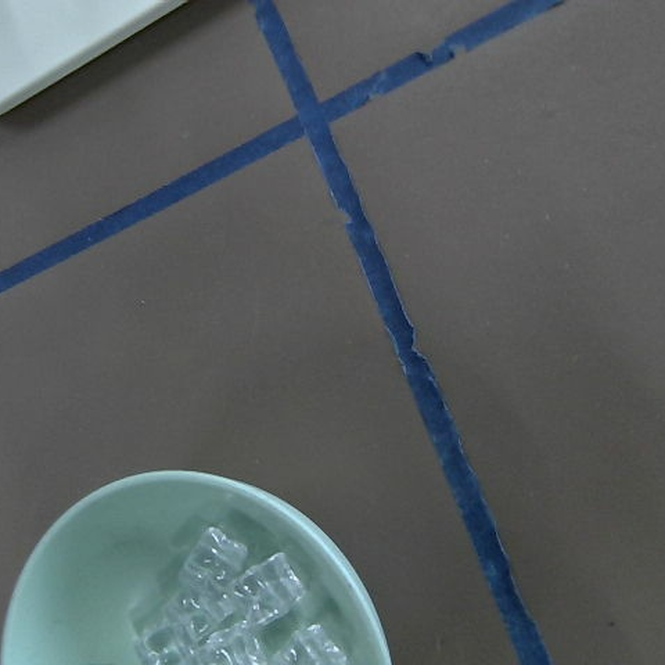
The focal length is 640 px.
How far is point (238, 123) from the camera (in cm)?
26.8
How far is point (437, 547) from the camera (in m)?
0.227
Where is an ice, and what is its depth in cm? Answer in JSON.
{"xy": [270, 588], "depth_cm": 23.5}
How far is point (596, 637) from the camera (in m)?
0.209
